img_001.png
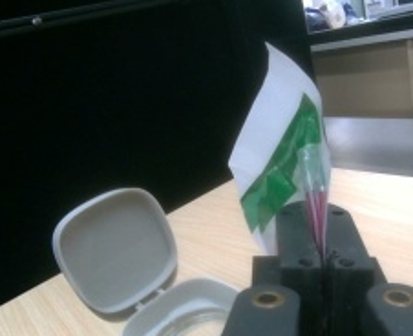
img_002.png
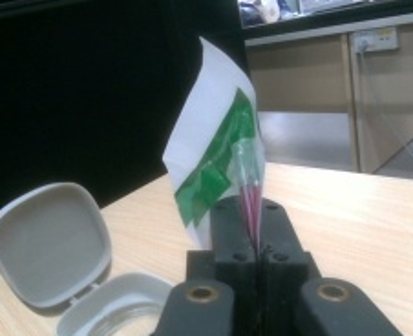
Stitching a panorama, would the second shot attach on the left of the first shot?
No
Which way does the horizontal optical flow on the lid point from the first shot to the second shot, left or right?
Left
